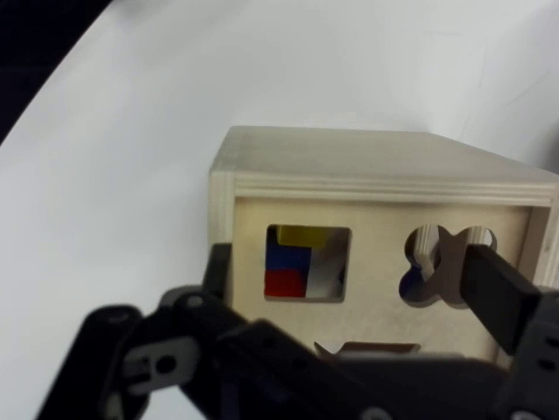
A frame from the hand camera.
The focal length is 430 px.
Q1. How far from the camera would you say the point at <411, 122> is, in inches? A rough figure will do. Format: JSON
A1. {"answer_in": 12}

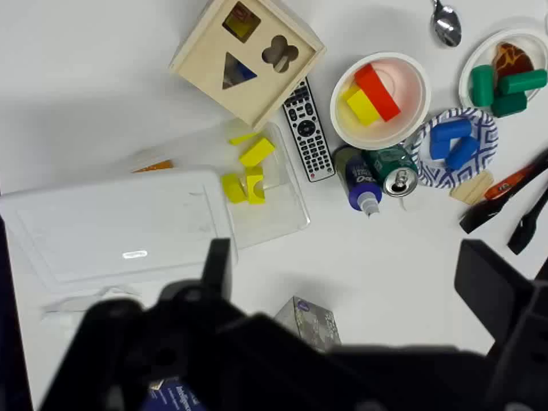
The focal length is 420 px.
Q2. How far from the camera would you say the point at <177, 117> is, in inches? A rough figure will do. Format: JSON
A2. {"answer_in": 27}

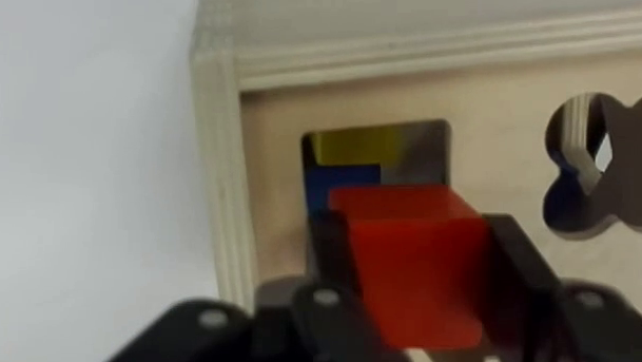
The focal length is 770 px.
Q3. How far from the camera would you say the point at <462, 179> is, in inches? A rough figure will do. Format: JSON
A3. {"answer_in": 7}

